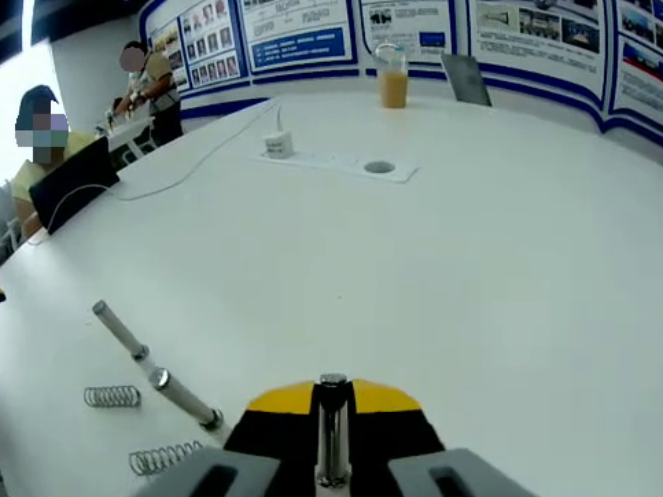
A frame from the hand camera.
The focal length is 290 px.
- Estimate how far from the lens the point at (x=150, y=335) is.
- 0.19 m.
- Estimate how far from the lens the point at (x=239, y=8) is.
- 1.96 m.
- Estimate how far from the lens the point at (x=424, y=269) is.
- 0.22 m.
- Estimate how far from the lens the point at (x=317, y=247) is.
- 0.26 m.
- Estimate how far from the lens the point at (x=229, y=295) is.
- 0.22 m.
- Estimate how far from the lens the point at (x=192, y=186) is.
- 0.42 m.
